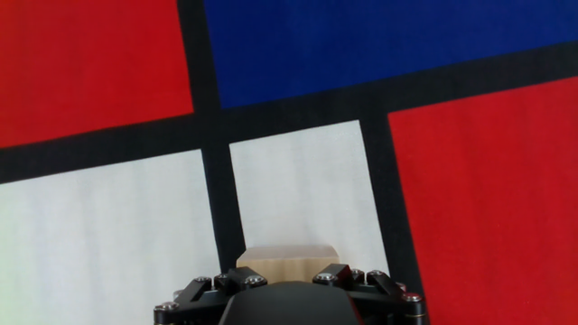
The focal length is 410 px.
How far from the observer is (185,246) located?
11.90 inches

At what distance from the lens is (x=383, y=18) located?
0.305m

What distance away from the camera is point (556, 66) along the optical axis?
0.296m

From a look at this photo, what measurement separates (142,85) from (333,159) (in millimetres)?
156

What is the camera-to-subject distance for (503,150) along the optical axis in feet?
0.966

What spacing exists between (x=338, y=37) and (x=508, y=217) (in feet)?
0.589

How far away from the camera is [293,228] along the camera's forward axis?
0.299 meters

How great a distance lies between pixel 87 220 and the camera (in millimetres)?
307

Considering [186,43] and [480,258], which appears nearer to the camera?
[480,258]

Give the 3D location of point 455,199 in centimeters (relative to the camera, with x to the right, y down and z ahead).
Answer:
(11.7, 2.3, 29.4)

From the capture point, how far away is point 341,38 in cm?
30.6

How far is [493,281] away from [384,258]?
7.7 cm

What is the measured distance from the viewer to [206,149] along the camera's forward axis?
30.6cm

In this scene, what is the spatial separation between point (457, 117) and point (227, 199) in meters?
0.179

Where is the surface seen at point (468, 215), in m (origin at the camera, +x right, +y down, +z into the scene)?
(0.126, 0.034, 0.293)

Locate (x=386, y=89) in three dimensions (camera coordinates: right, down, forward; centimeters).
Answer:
(7.0, -5.8, 30.1)

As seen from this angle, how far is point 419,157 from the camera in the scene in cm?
29.7

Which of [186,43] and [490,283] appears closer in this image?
[490,283]

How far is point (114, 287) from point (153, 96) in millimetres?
146

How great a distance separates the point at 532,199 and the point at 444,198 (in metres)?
0.061
